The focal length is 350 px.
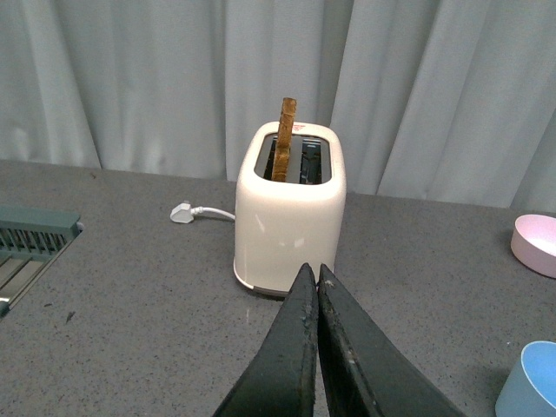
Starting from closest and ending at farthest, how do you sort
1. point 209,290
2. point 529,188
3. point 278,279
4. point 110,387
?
point 110,387 → point 278,279 → point 209,290 → point 529,188

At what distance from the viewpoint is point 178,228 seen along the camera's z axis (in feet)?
1.856

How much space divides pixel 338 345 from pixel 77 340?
40.9 cm

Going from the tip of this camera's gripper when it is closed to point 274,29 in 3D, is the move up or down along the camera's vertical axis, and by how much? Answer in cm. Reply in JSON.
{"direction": "up", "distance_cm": 31.4}

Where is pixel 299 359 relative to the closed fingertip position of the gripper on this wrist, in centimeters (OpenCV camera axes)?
(-0.6, 0.9, -3.7)

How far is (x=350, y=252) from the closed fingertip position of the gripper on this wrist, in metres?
0.456

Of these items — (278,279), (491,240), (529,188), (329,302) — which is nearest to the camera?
(329,302)

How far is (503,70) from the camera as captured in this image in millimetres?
550

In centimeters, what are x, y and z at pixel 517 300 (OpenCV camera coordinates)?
(33.6, 12.1, 48.1)

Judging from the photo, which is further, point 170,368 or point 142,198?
point 142,198

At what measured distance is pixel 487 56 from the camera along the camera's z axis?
54.4 cm

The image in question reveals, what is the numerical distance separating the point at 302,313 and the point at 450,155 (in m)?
0.662

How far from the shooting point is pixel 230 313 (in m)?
0.430

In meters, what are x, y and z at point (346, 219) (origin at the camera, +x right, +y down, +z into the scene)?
(0.123, 0.010, 0.620)

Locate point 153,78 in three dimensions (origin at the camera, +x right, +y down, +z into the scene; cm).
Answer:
(-22.4, -24.4, 62.2)

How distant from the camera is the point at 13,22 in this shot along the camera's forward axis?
0.589m

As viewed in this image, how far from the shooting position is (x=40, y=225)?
55.0 cm

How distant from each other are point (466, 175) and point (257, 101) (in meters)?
0.418

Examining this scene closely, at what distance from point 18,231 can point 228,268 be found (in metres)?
0.362

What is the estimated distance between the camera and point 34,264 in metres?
0.552

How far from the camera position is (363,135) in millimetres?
634

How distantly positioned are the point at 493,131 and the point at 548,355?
410 mm

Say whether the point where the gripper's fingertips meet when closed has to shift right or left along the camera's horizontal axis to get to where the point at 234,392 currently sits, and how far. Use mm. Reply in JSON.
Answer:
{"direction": "left", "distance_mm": 17}

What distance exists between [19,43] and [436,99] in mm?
733

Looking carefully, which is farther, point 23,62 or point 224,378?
point 23,62

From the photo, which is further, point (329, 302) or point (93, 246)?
point (93, 246)

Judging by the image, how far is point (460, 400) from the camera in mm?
359
